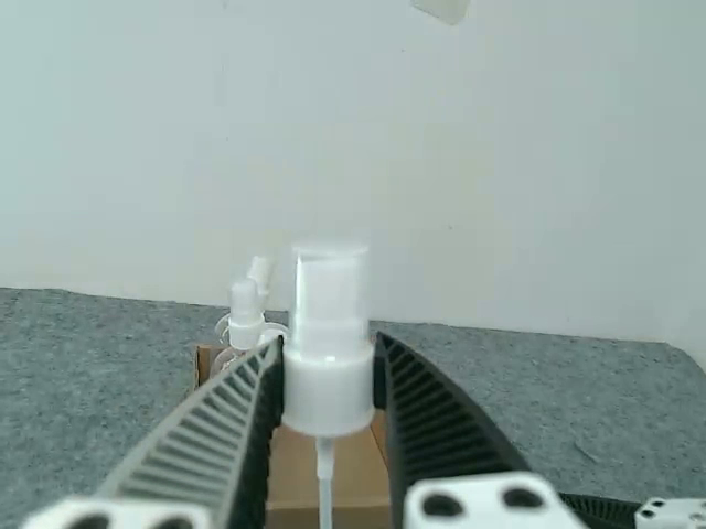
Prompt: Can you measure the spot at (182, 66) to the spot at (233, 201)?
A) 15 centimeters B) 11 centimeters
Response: A)

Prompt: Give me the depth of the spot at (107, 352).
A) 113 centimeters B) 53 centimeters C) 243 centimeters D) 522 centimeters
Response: B)

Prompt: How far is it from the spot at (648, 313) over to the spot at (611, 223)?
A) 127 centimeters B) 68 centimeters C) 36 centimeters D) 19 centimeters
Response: D)

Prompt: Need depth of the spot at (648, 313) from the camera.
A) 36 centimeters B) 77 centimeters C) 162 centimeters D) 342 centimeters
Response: B)

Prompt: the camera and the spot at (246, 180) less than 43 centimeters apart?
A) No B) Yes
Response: A)

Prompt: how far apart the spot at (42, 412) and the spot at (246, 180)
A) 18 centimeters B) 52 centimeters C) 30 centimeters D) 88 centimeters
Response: C)

